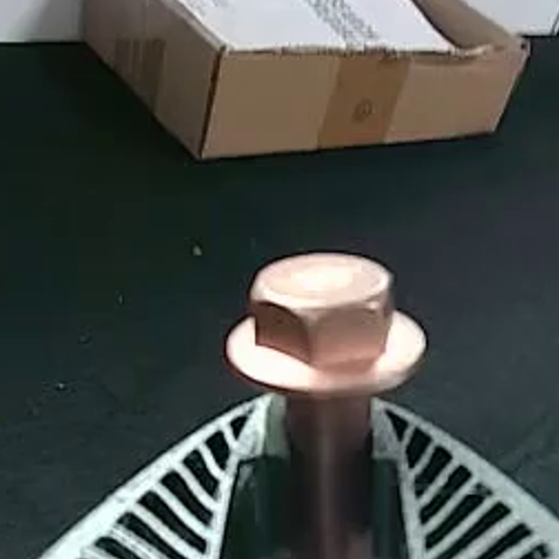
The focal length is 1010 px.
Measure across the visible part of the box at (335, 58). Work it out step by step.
True size ≈ 26.4 cm
Edges: (90, 42), (519, 70)
Apparent size = √((519 − 90)² + (70 − 42)²) = 430 px
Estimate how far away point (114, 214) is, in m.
0.48
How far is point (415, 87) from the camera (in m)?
0.61
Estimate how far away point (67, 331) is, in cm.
40.6
